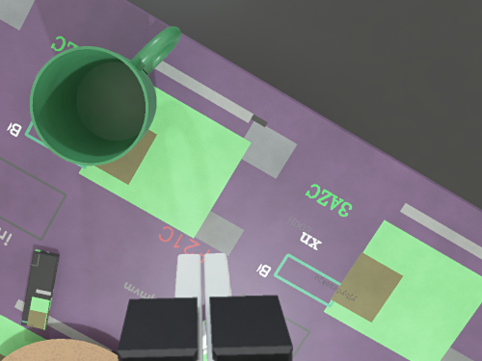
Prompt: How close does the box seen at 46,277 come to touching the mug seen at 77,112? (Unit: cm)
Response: 11.5

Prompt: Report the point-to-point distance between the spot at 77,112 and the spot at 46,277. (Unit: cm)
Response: 15.5

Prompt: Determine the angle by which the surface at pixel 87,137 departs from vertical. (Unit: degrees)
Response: 4

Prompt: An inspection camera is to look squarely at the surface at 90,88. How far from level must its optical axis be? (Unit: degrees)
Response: 90

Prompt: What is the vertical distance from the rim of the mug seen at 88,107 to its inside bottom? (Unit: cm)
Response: 9.9

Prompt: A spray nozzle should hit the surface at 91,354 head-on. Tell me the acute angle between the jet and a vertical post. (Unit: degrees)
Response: 22

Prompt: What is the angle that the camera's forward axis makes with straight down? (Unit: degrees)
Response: 12

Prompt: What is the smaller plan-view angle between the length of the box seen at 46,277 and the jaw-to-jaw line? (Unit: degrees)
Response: 76

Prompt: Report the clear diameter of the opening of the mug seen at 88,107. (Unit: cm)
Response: 7.6

